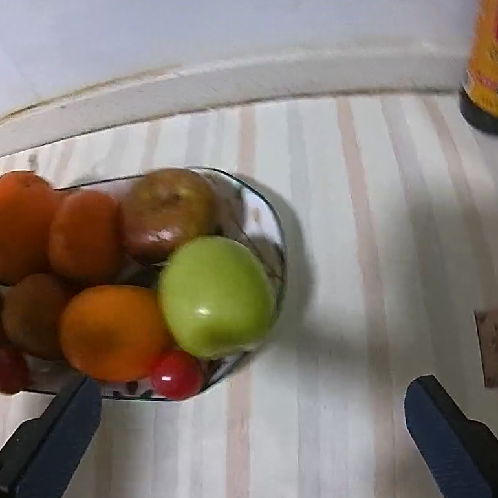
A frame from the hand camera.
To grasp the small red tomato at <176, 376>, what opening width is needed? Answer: 0.025m
